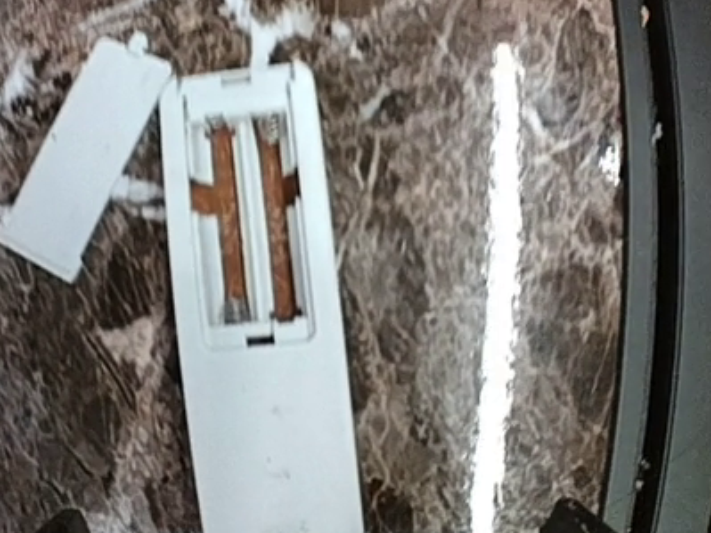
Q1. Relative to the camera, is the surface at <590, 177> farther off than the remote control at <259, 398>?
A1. yes

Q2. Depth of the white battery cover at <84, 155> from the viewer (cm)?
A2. Around 14.5 cm.

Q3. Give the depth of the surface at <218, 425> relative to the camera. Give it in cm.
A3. 12.5 cm from the camera.

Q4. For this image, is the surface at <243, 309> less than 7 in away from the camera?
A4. yes

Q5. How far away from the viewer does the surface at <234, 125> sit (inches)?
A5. Close to 5.3 in.

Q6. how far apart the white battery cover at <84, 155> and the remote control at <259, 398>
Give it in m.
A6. The distance is about 0.077 m.

